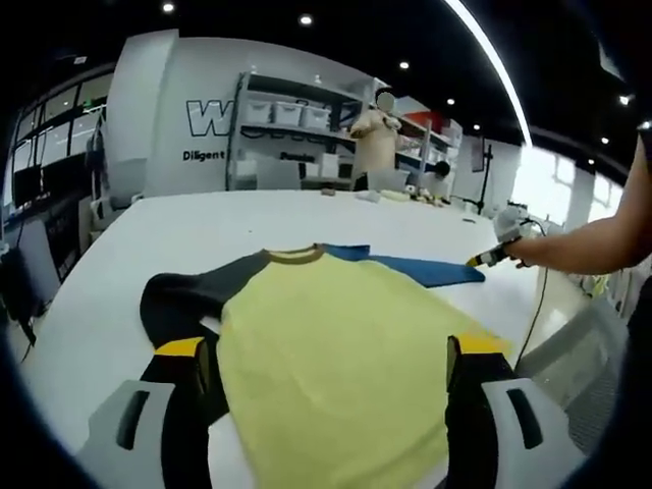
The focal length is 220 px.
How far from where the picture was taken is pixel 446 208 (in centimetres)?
151.0

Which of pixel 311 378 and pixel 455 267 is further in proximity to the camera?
pixel 455 267

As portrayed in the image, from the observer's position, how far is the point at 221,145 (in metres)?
2.15

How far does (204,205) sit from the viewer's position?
714mm

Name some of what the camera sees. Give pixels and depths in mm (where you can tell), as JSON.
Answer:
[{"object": "yellow-bodied garment", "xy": [336, 357], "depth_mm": 217}, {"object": "large white table", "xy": [132, 256]}, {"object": "dark sleeve", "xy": [188, 299], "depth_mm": 237}, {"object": "blue sleeve", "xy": [413, 269], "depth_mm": 450}]

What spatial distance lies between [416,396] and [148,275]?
17.25 inches

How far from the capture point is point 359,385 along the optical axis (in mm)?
184

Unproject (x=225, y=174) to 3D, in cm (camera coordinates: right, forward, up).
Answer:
(-128.0, 231.6, 85.2)

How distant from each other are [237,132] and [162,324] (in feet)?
6.57

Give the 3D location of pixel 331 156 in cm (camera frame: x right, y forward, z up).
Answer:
(0.9, 246.8, 106.8)

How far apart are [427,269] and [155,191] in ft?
8.93

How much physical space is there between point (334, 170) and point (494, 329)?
2.54 m

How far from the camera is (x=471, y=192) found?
4.57 metres

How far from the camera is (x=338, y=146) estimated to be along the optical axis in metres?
3.03

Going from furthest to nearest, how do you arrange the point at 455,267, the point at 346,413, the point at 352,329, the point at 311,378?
the point at 455,267, the point at 352,329, the point at 311,378, the point at 346,413

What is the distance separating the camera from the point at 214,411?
5.06 inches

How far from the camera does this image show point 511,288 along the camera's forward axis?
40.6 cm

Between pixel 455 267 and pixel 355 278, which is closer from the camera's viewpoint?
pixel 355 278
